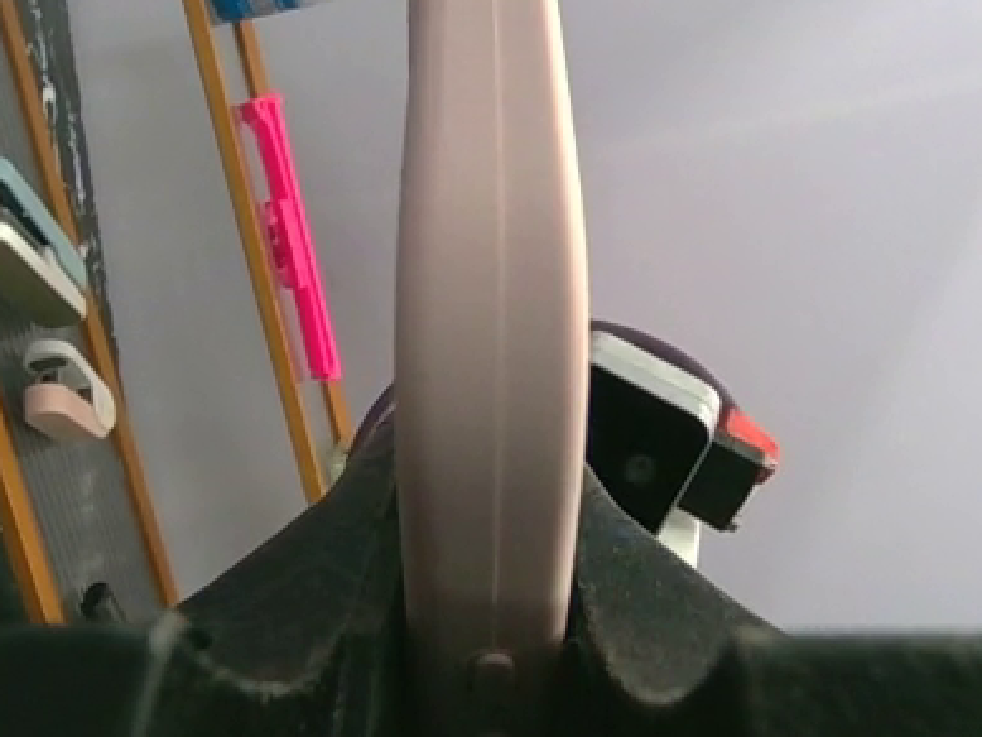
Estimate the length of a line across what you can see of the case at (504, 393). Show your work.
Physical span: about 1.3 cm
Opposite edges: (400, 393), (586, 393)
Apparent span = 586 - 400 = 186 px
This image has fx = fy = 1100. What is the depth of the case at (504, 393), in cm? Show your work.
Distance = focal length * physical span / apparent span = 1100 * 1.3 / 186 = 7.7 cm
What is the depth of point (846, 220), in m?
0.808
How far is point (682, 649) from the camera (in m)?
0.073
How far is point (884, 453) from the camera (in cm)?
77.4
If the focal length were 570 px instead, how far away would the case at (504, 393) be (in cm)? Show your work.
Distance = focal length * physical span / apparent span = 570 * 1.3 / 186 = 4.0 cm
